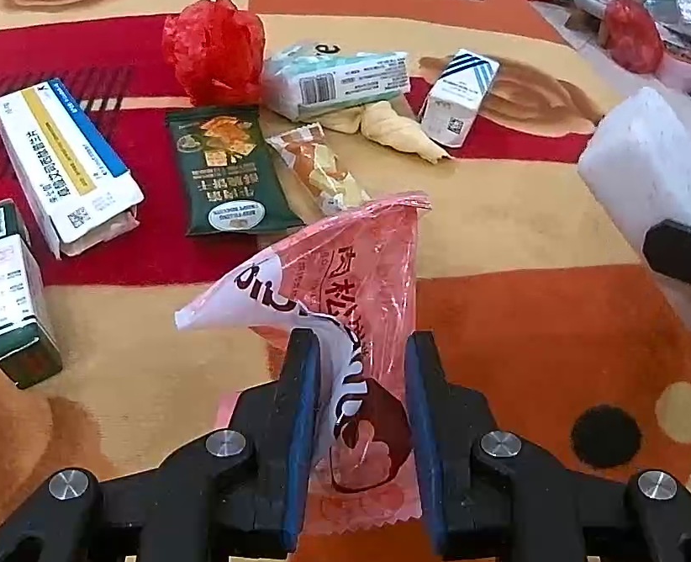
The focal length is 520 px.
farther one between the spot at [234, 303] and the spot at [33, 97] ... spot at [33, 97]
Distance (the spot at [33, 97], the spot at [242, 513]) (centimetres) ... 26.3
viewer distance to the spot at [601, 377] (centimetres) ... 20.4
